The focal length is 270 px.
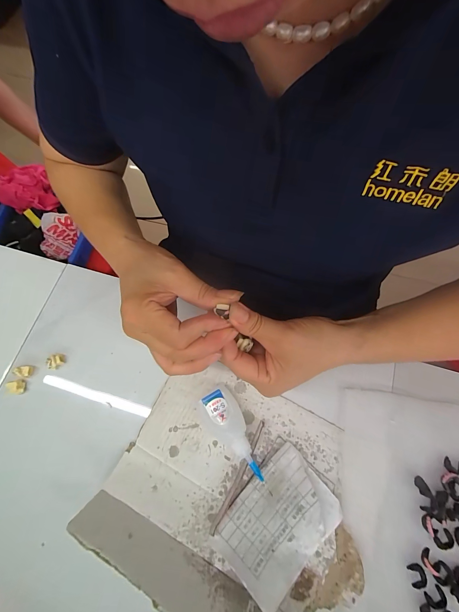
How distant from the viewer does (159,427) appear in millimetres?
268

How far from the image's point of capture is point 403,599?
220 mm

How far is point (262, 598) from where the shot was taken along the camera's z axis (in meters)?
0.215

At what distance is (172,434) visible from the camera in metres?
0.266

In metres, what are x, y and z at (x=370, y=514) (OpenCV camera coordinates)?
(0.127, 0.187, 0.240)

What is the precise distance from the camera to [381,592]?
22.1 centimetres

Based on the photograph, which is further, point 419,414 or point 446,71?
point 419,414

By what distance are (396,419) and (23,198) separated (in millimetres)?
852

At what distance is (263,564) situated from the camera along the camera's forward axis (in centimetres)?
22.7

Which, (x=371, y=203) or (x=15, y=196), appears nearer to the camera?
(x=371, y=203)

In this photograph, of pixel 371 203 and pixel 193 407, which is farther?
pixel 193 407

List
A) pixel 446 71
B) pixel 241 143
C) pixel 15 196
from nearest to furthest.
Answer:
pixel 446 71 → pixel 241 143 → pixel 15 196

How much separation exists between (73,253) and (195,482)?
22.27 inches

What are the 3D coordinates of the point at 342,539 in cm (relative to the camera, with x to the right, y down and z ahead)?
(9.9, 20.5, 23.3)

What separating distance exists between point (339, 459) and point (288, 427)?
55 mm

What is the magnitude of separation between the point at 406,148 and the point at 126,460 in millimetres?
332

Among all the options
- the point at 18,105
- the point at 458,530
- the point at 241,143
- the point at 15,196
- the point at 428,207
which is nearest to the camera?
the point at 428,207

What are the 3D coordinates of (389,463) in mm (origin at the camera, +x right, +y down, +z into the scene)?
(152, 150, 254)

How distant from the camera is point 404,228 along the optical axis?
19.4cm

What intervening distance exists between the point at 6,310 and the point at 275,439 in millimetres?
336

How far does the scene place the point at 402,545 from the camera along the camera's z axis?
9.16 inches

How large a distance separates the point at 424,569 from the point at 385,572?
1.30 inches

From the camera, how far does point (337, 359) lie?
0.700 ft
